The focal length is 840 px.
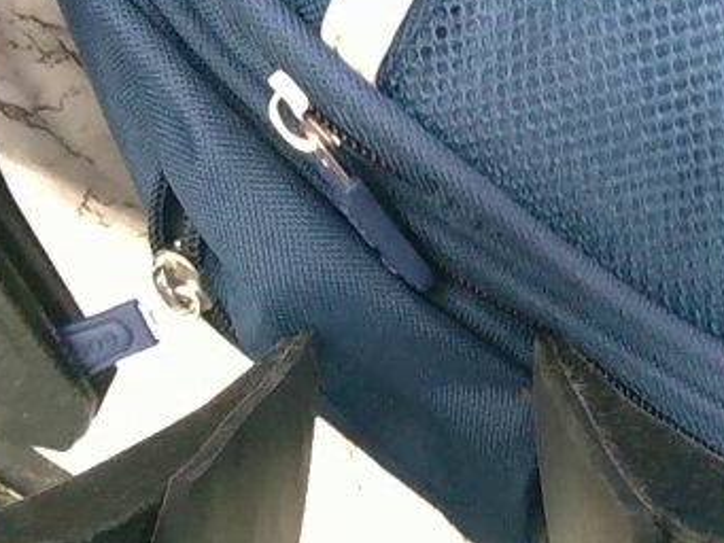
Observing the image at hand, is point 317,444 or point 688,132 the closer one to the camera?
point 688,132

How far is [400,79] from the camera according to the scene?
0.123m

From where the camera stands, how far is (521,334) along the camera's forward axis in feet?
0.454

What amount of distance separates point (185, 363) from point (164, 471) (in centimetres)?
14.5

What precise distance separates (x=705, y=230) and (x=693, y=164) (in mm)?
10

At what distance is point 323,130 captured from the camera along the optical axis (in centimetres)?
12.7

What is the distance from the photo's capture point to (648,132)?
0.117 metres

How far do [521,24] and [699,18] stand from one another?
0.081 ft

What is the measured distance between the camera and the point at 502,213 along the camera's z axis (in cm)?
12.2

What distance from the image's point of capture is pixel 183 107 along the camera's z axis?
0.140 meters

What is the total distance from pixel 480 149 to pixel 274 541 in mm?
64

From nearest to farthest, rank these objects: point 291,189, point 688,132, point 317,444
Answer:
point 688,132 → point 291,189 → point 317,444

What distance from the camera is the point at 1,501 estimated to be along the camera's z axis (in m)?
0.265

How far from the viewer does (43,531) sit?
7.1 cm

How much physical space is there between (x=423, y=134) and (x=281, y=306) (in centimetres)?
4.3

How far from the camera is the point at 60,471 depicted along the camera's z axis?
0.842 ft

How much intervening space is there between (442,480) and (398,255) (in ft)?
0.166

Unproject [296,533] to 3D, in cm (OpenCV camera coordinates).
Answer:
(-1.0, 4.1, 13.3)

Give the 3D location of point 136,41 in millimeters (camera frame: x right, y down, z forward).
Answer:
(-36, -38, 139)

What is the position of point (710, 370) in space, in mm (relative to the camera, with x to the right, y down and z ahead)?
(55, 16, 126)

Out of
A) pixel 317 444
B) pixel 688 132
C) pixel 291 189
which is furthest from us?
pixel 317 444

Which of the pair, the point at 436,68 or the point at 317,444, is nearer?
the point at 436,68

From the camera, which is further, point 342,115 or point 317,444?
point 317,444
